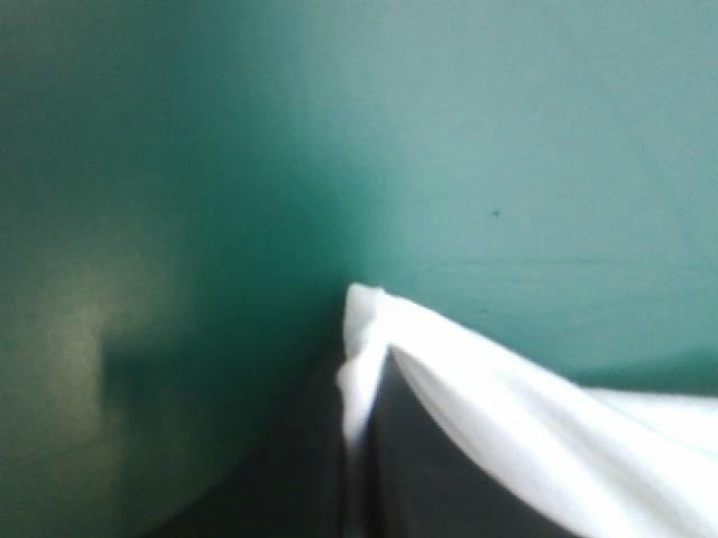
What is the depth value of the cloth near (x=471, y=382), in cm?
12.1 cm

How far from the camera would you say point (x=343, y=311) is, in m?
0.122 m

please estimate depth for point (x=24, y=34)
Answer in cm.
11.3 cm

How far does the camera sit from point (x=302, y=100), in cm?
11.7 cm

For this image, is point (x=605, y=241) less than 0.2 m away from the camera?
yep

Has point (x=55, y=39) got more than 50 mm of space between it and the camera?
yep

